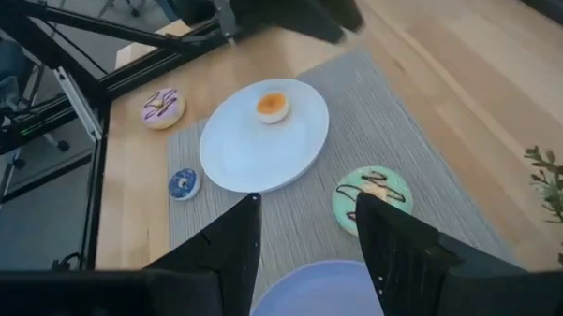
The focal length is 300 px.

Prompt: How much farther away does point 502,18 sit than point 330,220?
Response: 8.0 cm

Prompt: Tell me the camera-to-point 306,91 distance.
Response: 46.1 cm

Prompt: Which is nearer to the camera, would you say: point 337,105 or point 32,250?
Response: Point 337,105

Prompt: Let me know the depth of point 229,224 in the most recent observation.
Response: 8.0 cm

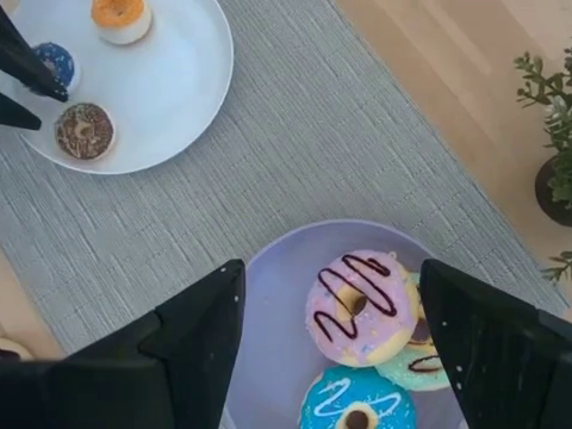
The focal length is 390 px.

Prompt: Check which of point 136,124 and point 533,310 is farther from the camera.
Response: Point 136,124

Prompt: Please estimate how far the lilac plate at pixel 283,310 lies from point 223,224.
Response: 8.7 cm

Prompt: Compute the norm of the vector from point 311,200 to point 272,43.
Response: 15.0 cm

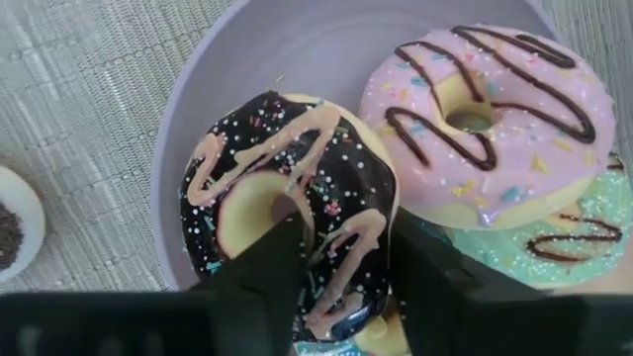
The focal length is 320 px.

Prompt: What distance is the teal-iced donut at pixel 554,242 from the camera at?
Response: 11.8 cm

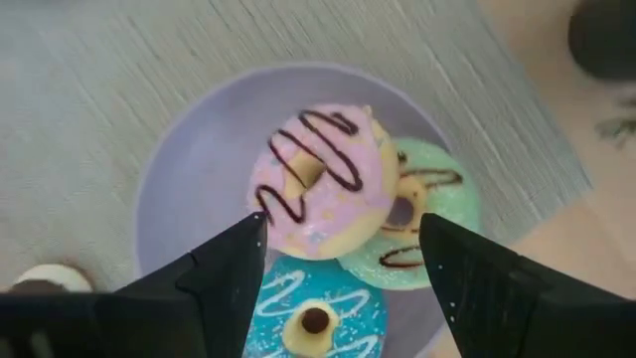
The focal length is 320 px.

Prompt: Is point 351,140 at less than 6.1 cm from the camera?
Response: No

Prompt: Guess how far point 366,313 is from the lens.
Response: 17.6 cm

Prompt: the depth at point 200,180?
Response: 20.6 cm

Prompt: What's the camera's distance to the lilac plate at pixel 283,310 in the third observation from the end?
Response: 31.4 cm

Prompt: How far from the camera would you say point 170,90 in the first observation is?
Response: 55.3 cm

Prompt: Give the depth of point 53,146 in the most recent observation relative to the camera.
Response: 21.0 cm

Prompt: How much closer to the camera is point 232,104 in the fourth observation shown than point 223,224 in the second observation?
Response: 13.7 cm

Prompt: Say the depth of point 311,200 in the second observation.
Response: 33.2 cm

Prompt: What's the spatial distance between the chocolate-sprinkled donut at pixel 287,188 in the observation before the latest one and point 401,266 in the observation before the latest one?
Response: 3.9 cm

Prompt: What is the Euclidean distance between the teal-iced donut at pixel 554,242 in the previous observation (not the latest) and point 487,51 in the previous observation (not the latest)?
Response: 7.5 cm

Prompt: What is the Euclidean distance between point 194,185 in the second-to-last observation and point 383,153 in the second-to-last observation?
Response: 6.2 cm

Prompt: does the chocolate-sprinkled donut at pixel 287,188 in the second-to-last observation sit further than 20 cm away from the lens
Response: No

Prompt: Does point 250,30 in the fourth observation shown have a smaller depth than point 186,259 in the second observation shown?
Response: Yes

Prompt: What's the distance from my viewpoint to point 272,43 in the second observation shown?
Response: 35.5 cm

